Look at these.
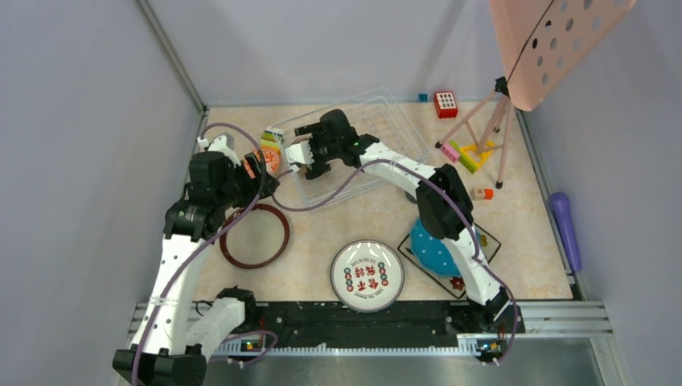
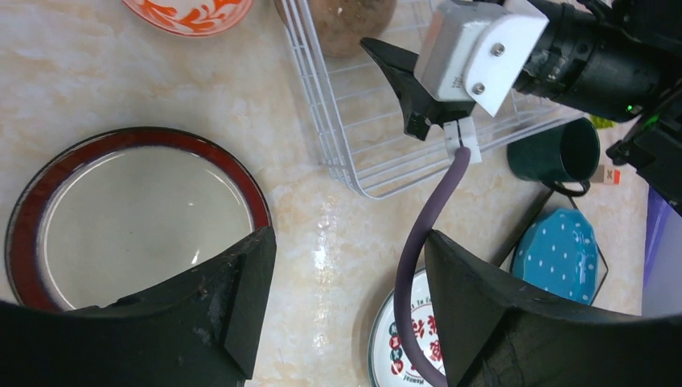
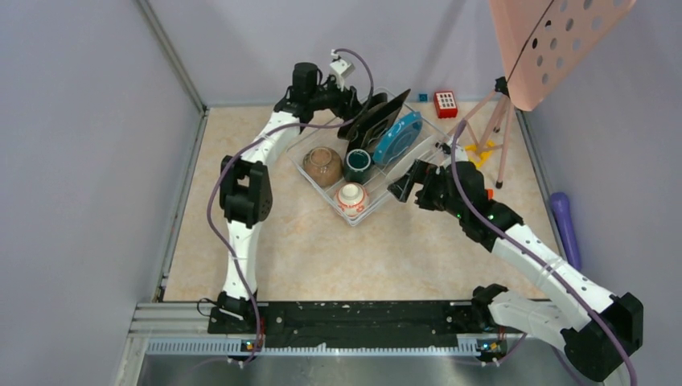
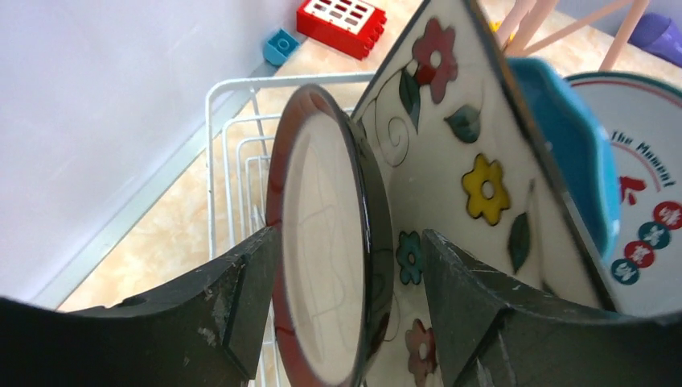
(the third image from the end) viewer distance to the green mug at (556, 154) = 0.440 m
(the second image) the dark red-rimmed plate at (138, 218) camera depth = 0.307 m
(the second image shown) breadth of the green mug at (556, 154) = 0.073 m
